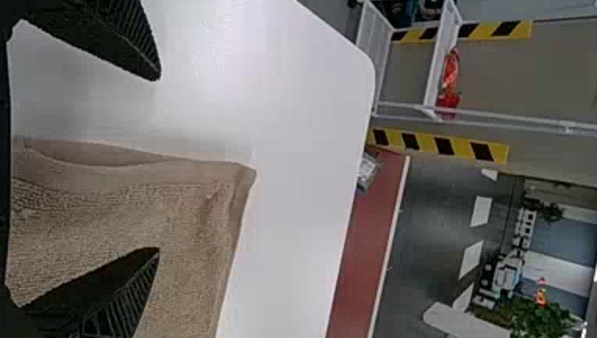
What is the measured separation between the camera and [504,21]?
5.620 ft

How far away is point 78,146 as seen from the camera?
17.4 centimetres

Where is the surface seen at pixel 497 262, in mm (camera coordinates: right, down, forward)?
(5022, 2347, 8584)

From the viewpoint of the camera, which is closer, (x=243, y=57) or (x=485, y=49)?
(x=243, y=57)

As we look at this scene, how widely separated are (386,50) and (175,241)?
2023 mm

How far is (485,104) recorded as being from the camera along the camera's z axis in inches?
68.02

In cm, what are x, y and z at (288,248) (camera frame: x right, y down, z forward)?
(-1.1, 8.1, 34.7)

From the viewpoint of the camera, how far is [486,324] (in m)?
4.17

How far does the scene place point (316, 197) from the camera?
1.211ft

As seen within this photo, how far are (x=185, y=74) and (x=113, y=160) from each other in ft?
0.24

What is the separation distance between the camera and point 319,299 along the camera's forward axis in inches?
16.33

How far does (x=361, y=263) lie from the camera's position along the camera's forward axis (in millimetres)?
2585

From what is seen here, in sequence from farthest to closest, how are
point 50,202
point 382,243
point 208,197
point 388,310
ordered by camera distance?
point 388,310
point 382,243
point 208,197
point 50,202

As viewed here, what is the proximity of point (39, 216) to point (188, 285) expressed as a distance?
112mm

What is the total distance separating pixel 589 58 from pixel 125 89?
1960 millimetres

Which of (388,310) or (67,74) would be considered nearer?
(67,74)

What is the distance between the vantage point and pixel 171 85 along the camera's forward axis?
0.714ft

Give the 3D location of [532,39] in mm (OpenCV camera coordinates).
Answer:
(1137, -629, 1637)

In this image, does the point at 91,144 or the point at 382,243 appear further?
the point at 382,243

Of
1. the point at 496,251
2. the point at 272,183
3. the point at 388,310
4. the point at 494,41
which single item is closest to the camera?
the point at 272,183

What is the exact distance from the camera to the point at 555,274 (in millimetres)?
11115

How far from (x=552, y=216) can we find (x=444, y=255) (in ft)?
30.85

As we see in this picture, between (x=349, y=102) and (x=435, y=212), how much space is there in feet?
12.80
